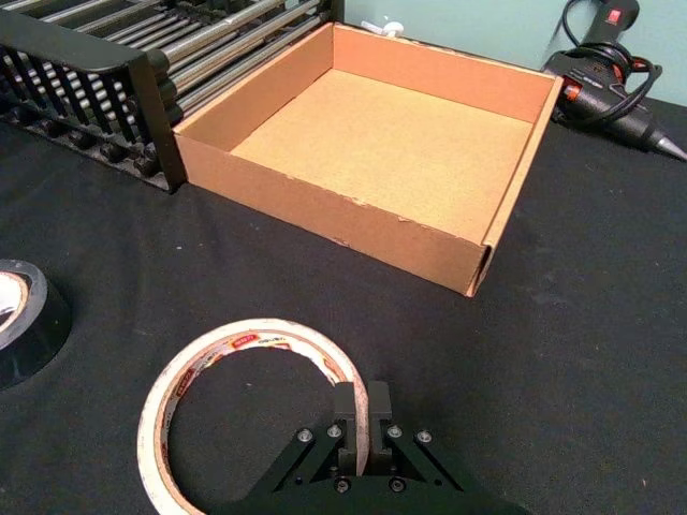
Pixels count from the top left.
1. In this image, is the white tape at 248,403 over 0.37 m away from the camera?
no
